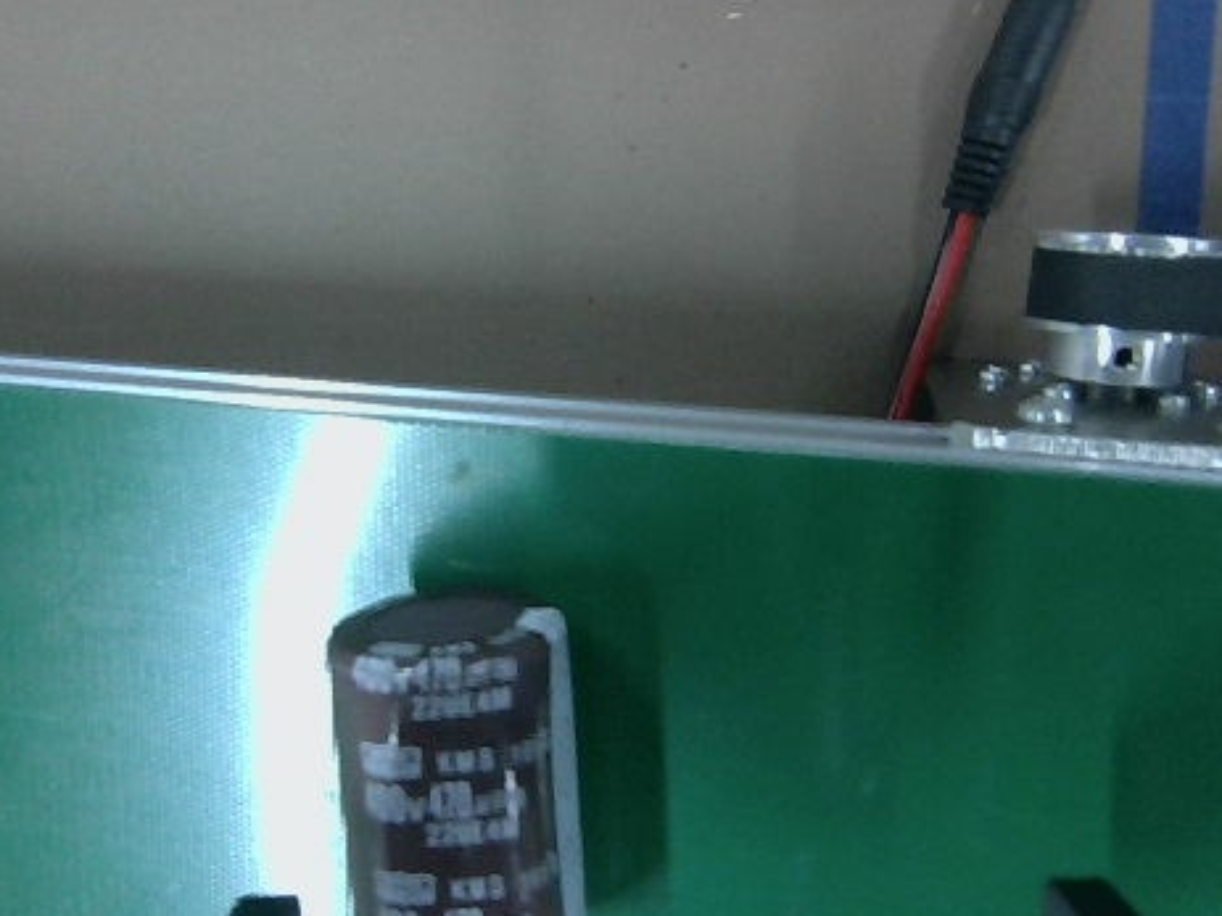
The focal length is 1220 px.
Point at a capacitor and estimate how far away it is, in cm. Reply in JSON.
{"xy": [452, 687], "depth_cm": 14.8}
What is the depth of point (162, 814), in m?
0.187
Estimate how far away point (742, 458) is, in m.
0.157
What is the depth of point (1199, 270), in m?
0.160
